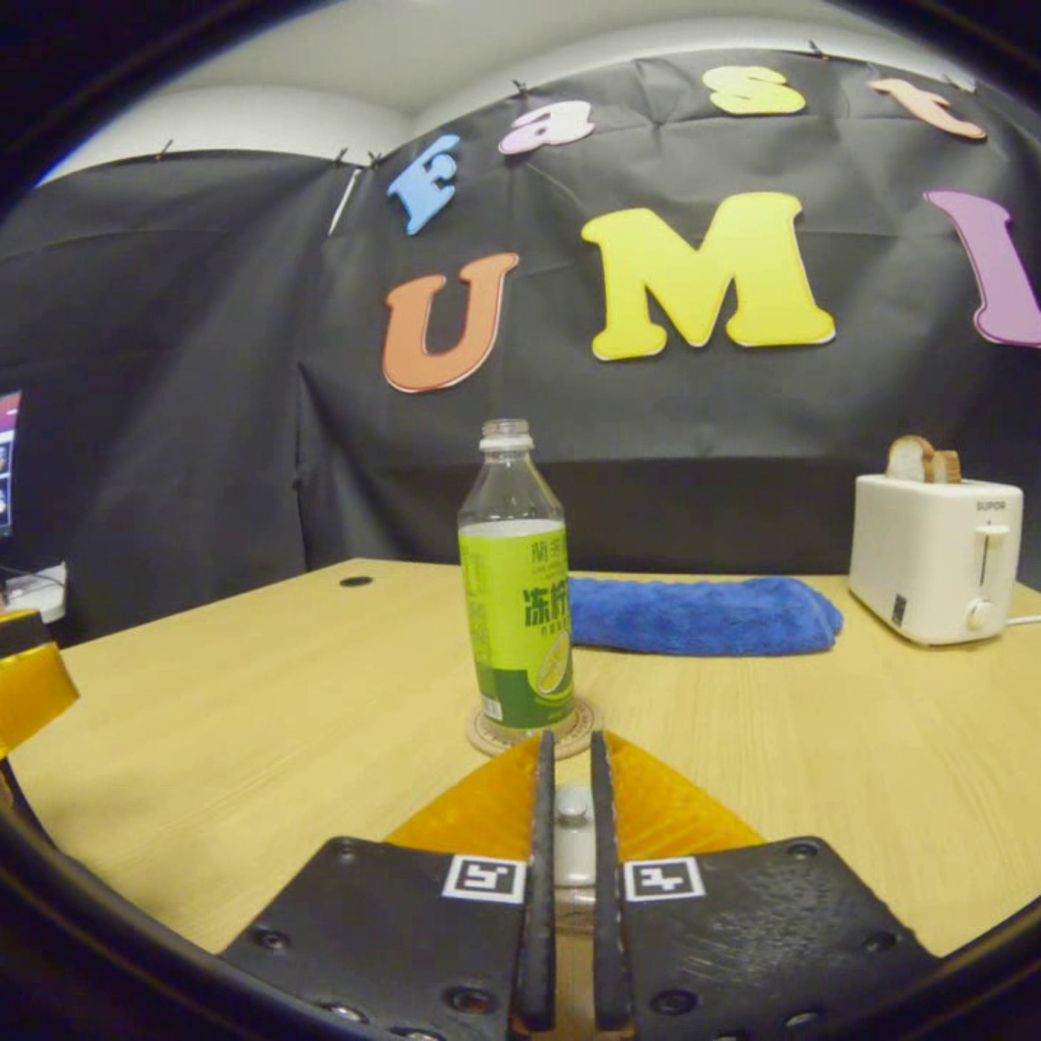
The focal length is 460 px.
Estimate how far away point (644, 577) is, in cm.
63.9
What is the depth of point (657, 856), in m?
0.073
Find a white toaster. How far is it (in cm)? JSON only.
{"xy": [937, 532], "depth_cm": 31.6}
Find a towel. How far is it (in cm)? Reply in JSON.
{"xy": [764, 616], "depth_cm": 43.2}
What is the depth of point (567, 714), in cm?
27.2
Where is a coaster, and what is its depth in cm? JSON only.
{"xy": [487, 742], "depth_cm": 26.2}
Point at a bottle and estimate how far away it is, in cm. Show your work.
Pixel: (512, 529)
Opposite edges: (465, 583), (567, 577)
Size in the image = √((567 − 465)² + (583 − 577)²) = 102 px
True size ≈ 5.7 cm
Depth = focal length × true size / size in the image = 460 × 5.7 / 102 = 25.7 cm
